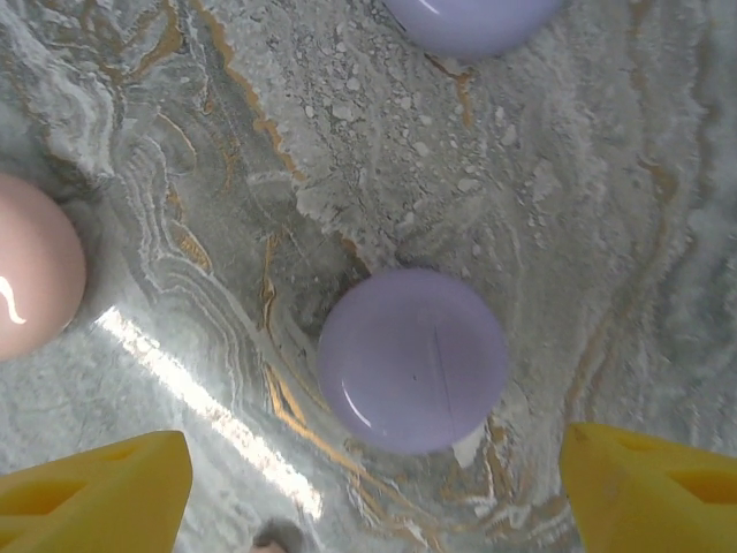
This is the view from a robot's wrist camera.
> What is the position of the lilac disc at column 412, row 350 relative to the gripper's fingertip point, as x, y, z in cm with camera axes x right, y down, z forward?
(0.9, -1.7, 1.8)
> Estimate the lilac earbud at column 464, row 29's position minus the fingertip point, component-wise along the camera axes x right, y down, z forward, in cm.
(2.0, -9.1, 0.7)
